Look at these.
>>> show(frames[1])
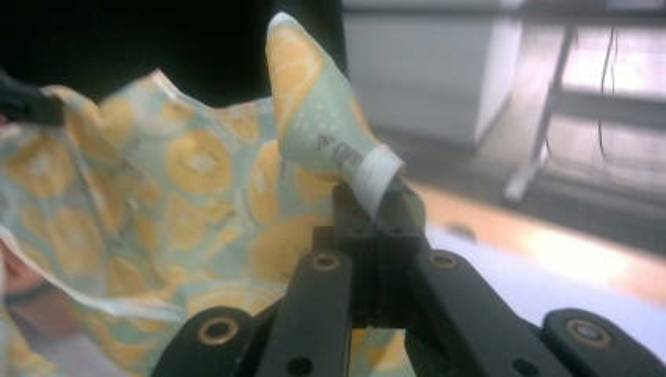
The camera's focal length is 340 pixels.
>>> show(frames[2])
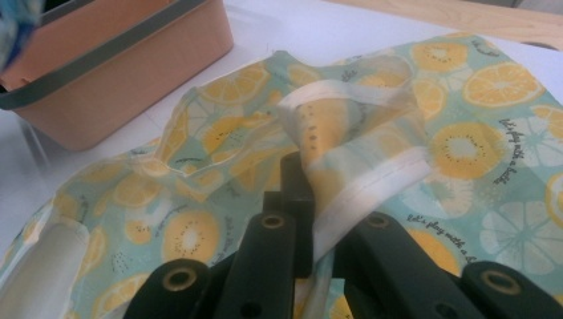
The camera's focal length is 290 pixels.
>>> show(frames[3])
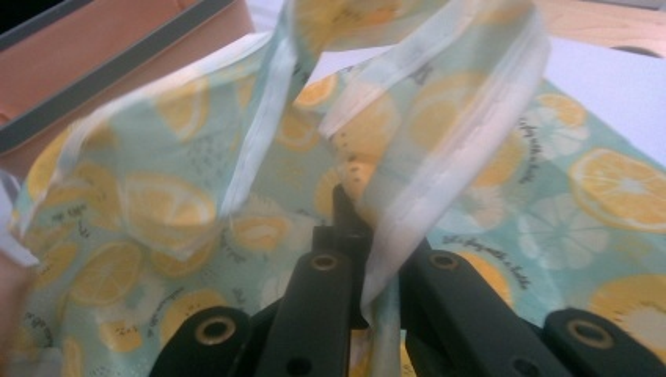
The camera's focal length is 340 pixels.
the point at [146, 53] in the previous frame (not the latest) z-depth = 30.3 centimeters.
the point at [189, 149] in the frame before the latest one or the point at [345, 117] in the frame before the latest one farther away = The point at [189, 149] in the frame before the latest one.
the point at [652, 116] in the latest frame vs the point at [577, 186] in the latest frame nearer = The point at [577, 186] in the latest frame.
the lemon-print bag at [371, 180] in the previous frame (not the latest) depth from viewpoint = 7.7 centimeters.
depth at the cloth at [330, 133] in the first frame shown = 9.8 centimeters.
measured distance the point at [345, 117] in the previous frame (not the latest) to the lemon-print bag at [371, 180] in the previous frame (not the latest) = 3.2 centimeters.
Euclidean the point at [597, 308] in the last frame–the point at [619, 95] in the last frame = 16.6 centimeters.
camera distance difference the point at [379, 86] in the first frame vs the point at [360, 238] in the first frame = 174.3 centimeters.
